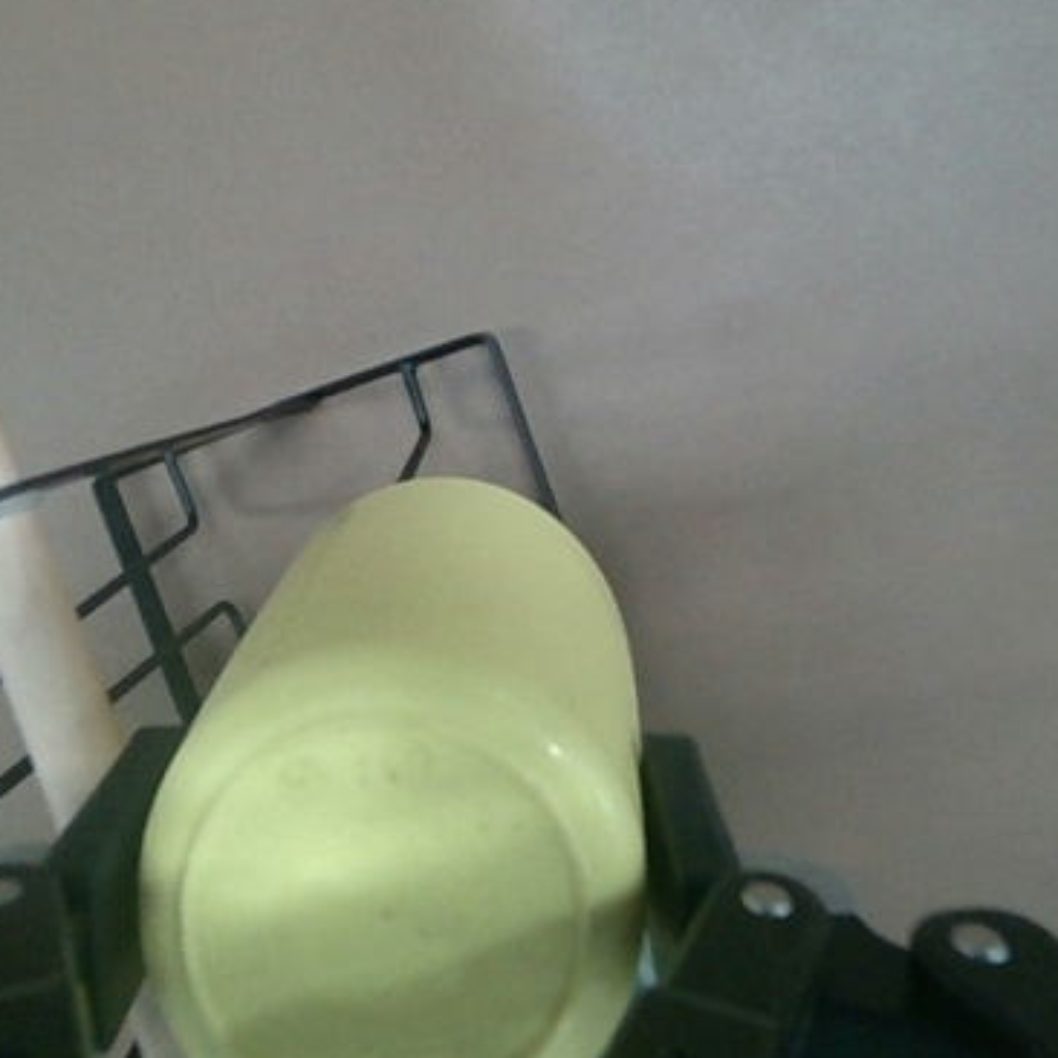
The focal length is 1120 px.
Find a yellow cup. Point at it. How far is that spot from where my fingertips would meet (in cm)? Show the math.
Where the fingertips would meet: pixel (422, 784), depth: about 16.4 cm
Yellow cup: pixel (394, 836), depth: about 12.1 cm
Forward = object depth - fingertip depth = 12.1 - 16.4 = -4.3 cm
Right of the fingertips: about 0.0 cm
Down from the fingertips: about -1.0 cm
Distance = sqrt(forward^2 + right^2 + down^2) = sqrt((-4.3)^2 + 0.0^2 + (-1.0)^2) = 4.4 cm
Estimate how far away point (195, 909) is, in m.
0.122
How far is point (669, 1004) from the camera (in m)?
0.092
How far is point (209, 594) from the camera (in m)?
0.351
